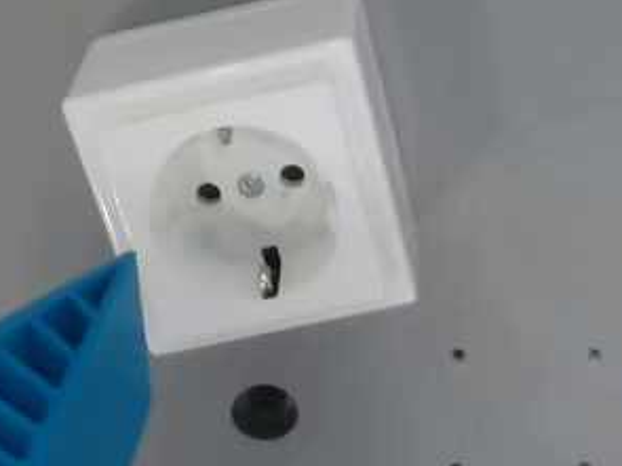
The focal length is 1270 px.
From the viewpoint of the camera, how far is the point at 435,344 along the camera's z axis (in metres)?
0.336

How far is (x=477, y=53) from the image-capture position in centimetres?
30.3

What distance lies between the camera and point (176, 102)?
26.3 cm

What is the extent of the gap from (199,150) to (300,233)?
3.1 cm

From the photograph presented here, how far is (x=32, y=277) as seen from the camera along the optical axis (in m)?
0.332

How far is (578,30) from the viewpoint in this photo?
300 mm

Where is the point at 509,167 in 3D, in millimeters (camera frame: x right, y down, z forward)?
(49, -16, 314)

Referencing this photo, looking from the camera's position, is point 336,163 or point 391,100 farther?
point 391,100

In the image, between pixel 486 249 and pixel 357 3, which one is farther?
pixel 486 249

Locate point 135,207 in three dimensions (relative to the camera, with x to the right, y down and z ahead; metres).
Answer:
(-0.037, -0.005, 0.271)

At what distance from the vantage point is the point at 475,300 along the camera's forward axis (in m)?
0.330

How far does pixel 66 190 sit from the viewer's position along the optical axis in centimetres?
32.2

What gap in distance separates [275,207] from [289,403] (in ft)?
0.260

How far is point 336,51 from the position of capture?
0.259 m

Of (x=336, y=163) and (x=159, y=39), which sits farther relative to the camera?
(x=159, y=39)

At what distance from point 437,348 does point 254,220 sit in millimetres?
76

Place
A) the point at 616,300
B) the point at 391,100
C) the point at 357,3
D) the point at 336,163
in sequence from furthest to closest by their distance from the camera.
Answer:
the point at 616,300 > the point at 391,100 > the point at 357,3 > the point at 336,163

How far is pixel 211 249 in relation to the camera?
0.283 m

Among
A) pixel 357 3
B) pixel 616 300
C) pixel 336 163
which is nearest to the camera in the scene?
pixel 336 163

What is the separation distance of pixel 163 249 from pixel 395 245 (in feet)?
0.163

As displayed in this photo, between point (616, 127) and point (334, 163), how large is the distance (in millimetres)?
85

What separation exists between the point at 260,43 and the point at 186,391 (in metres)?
0.113

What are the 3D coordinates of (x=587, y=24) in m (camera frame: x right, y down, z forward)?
(0.065, -0.049, 0.299)
